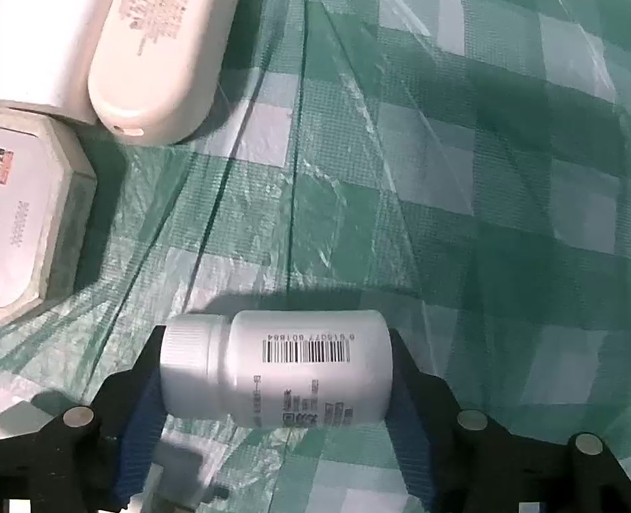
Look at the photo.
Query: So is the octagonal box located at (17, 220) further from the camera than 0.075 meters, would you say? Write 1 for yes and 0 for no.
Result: 1
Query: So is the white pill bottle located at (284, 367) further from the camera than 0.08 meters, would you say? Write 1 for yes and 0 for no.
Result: 1
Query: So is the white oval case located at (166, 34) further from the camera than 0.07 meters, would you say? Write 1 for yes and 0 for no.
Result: 1
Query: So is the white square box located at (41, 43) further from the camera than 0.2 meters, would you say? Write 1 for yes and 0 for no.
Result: 0
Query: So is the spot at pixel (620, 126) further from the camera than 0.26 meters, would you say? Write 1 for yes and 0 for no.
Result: 0
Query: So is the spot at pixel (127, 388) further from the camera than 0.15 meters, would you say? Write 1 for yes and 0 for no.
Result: 0
